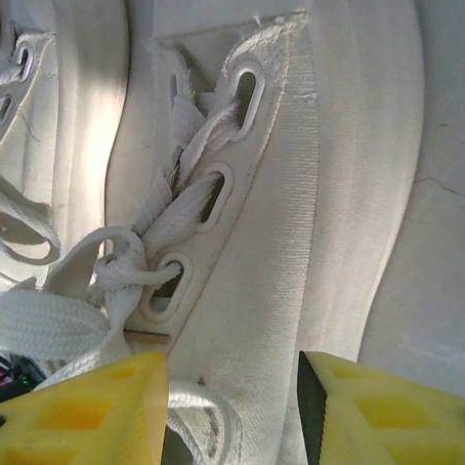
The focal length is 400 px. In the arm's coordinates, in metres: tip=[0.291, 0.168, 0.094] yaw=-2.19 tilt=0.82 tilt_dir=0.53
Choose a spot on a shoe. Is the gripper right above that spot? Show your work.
Shoe: pixel (28, 129)
Spot straight below the gripper: (360, 302)
Gap right in the picture ≈ -0.205 m
Gap up in the picture ≈ 0.069 m
Picture right, in the arm's axes = (cos(yaw), sin(yaw)) = (cos(-2.19), sin(-2.19)) = (-0.580, -0.814)
Picture up, in the arm's axes = (-sin(yaw), cos(yaw)) = (0.814, -0.580)
Move = gap right · picture right + gap up · picture up = -0.205 · (-0.580, -0.814) + 0.069 · (0.814, -0.580) = (0.175, 0.127) m
New position = tip + move = (0.291, 0.168) + (0.175, 0.127) = (0.466, 0.295) m
Distance to move = √(0.175² + 0.127²) = 0.216 m
Lined up (within 0.02 m)? 0.216 ≥ 0.02, so no
